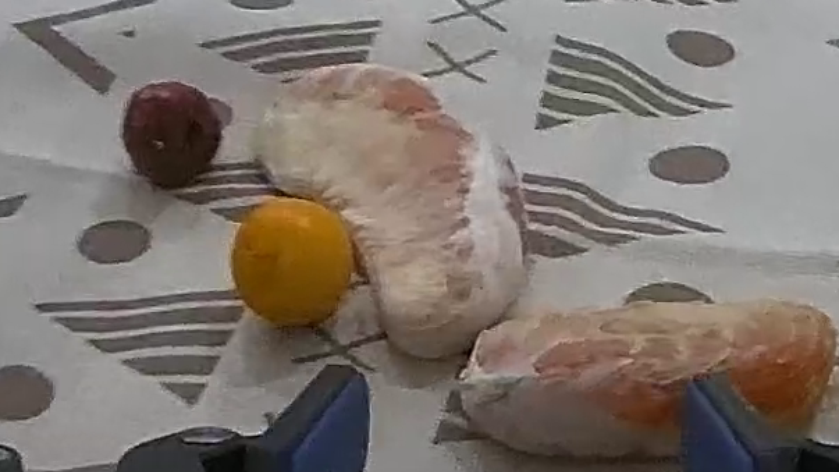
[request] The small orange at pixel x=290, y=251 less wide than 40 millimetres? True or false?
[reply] True.
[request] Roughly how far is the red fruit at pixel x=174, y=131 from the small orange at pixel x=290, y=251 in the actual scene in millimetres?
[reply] 57
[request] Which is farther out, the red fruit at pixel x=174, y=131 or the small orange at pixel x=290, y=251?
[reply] red fruit
